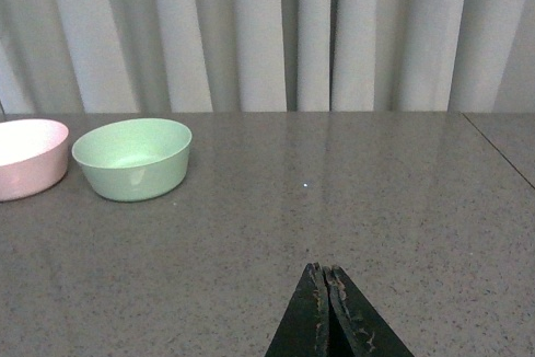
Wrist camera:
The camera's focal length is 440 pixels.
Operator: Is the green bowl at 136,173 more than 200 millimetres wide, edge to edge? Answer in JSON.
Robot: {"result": false}
